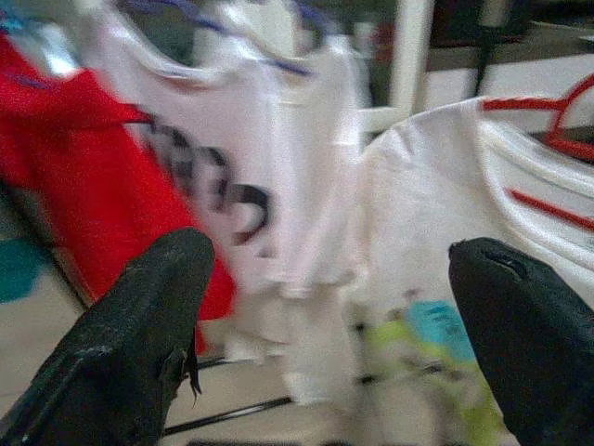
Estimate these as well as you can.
Which is more close to camera, point column 352, row 132 or point column 575, row 362?
point column 575, row 362

Which has the larger depth value, point column 535, row 335 or point column 375, row 410?
point column 375, row 410

What's the distance to point column 250, row 158 from the camera position? Measure in centimetres. Digits only.
45.7

how far away is point column 244, row 77 from the camera in this shot
Measure in centimetres. Digits only.
40.5

Let me know whether point column 574, row 352 is farther from the camera than 3.1 cm.
Yes

How far is point column 352, row 132 from point column 574, row 352? Measure in centimetres. Digits only.
39.8

If you stretched a string from point column 250, row 158 straight to point column 535, row 335, how long would it be? Measure in centimetres. Digits only.
41.4

